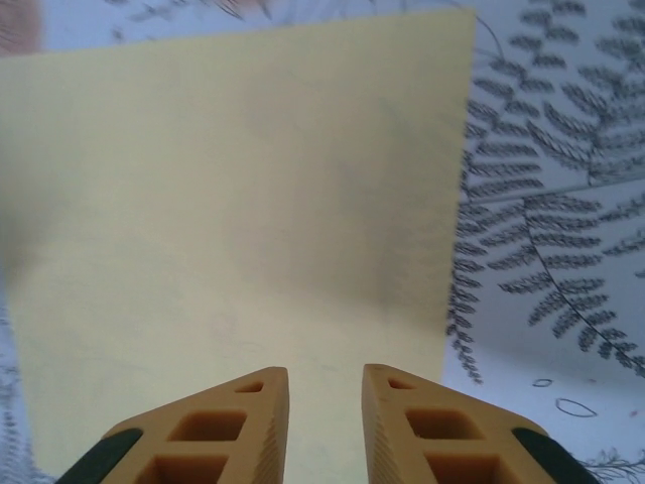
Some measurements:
[request] Given the sheet seen at x=233, y=183 and point x=472, y=241, return the one closer to the camera.
[reply] Point x=472, y=241.
[request] distance from camera to point x=335, y=413?
[reply] About 12.6cm.
[request] From this vantage point, how far off is point x=307, y=182?
[reply] About 11.3cm.
